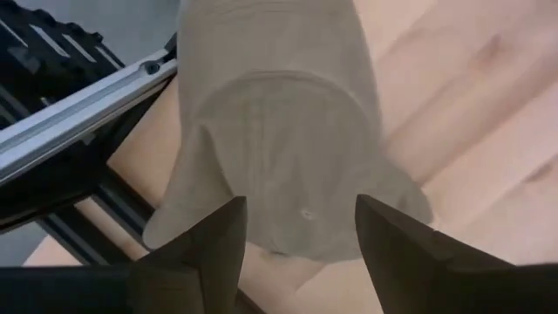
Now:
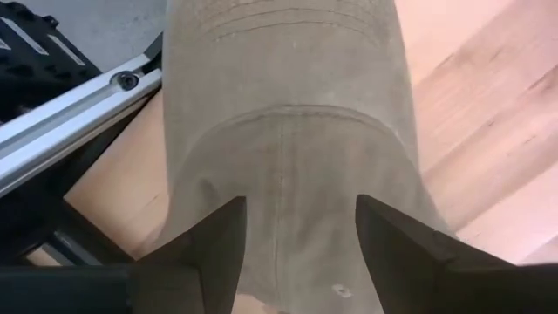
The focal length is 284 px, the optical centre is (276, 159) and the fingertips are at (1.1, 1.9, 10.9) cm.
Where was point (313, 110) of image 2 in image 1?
[277, 74]
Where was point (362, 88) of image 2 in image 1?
[317, 58]
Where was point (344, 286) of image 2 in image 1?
[309, 210]
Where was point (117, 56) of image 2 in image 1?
[145, 52]
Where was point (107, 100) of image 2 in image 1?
[136, 81]
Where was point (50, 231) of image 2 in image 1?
[96, 184]
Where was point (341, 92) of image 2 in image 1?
[300, 61]
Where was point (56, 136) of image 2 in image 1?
[96, 108]
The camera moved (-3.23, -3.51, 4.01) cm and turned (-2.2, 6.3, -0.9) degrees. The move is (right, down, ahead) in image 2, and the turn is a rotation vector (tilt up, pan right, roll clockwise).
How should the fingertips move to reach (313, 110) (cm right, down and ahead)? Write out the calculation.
In image 1: (277, 74)
Lens distortion: small
Without the rotation = (277, 74) rotated by (2.2, -6.3, 0.9) degrees = (247, 61)
Disparity in x = 247 - 313 = -66 px
Pixels from centre = 247 - 276 = -29 px
Depth = (focal length * move right - pixels from centre * move ahead) / disparity = (284 * (-3.23) - (-29) * 4.01) / (-66) = (-917.32 - (-116.29)) / (-66) = -801.03 / (-66) = 12.1 cm
Right of the camera = (x - centre x) * depth / focal length = (313 - 276) * 12.1 / 284 = 1.6 cm
Down from the camera = (y - centre y) * depth / focal length = (110 - 159) * 12.1 / 284 = -2.1 cm
From the fingertips = (right, down, depth) - fingertips = (1.6, -2.1, 12.1) - (1.1, 1.9, 10.9) = (0.5, -4.0, 1.2) cm
Between the fingers? no
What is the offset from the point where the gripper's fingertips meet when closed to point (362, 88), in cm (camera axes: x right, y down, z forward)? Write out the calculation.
In image 1: (317, 58)
Lens distortion: small
Without the rotation = (317, 58) rotated by (2.2, -6.3, 0.9) degrees = (288, 47)
Disparity in x = 288 - 362 = -74 px
Pixels from centre = 288 - 276 = 12 px
Depth = (focal length * move right - pixels from centre * move ahead) / disparity = (284 * (-3.23) - 12 * 4.01) / (-74) = (-917.32 - 48.12) / (-74) = -965.44 / (-74) = 13.0 cm
Right of the camera = (x - centre x) * depth / focal length = (362 - 276) * 13.0 / 284 = 3.9 cm
Down from the camera = (y - centre y) * depth / focal length = (88 - 159) * 13.0 / 284 = -3.2 cm
From the fingertips = (right, down, depth) - fingertips = (3.9, -3.2, 13.0) - (1.1, 1.9, 10.9) = (2.8, -5.1, 2.1) cm
Between the fingers? no
